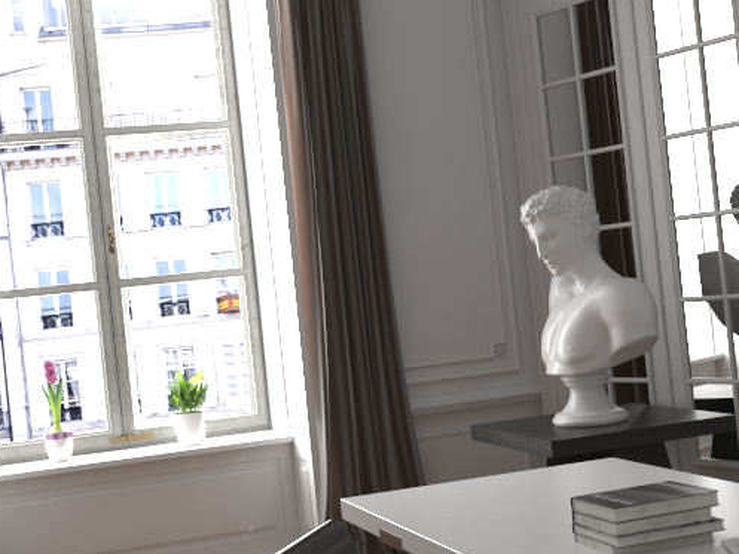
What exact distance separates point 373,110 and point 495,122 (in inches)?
23.8

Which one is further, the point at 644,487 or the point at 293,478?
the point at 293,478

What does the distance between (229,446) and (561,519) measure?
3.04 metres

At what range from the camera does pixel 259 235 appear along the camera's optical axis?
20.8ft

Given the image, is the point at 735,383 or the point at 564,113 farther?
the point at 564,113

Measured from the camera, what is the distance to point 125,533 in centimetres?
596

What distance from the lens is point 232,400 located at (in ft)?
30.5

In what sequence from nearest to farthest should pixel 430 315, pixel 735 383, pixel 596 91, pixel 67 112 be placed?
pixel 735 383 < pixel 596 91 < pixel 430 315 < pixel 67 112

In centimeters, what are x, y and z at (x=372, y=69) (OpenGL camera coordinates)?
(1, 96, -603)

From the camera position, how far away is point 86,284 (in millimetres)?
6247

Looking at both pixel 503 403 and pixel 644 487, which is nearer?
pixel 644 487

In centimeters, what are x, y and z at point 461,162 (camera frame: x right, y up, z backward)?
(43, 54, -615)

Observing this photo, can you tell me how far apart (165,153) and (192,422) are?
355 cm

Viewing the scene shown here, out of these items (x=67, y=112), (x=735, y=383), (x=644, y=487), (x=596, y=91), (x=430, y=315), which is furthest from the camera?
(x=67, y=112)

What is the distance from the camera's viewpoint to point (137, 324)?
30.1 feet

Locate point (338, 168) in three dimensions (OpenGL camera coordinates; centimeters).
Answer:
(-14, 48, -585)

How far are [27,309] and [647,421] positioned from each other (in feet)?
17.2

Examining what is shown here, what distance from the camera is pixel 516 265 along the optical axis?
621cm

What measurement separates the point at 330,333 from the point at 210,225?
3672mm

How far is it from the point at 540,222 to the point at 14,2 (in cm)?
534

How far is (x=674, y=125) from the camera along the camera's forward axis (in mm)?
5348

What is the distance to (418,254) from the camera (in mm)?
6065

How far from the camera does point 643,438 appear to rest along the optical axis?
477 cm
